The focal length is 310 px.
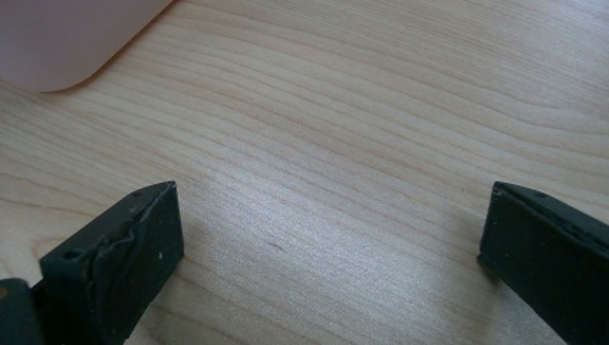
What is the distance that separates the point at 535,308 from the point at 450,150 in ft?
0.19

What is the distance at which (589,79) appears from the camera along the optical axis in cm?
12.8

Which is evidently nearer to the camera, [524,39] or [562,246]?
[562,246]

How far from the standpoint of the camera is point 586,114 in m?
0.12

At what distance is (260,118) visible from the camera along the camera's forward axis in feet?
0.39

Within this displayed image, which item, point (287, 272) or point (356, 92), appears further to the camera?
point (356, 92)

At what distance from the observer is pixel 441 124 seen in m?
0.12

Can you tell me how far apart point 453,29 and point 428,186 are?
7.9 centimetres

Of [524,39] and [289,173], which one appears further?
[524,39]

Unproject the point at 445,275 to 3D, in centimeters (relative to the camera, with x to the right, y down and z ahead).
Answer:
(4.4, 3.2, 9.7)

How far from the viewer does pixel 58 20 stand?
0.10 m

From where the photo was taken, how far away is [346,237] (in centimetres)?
10.1

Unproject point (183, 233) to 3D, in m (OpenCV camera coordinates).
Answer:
(-0.039, 0.020, 0.102)

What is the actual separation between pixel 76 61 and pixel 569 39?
8.02 inches

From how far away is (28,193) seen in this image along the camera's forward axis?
0.350ft

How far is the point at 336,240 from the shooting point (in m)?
0.10

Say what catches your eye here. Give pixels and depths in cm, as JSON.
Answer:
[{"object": "pink box", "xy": [65, 43], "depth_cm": 10.8}]
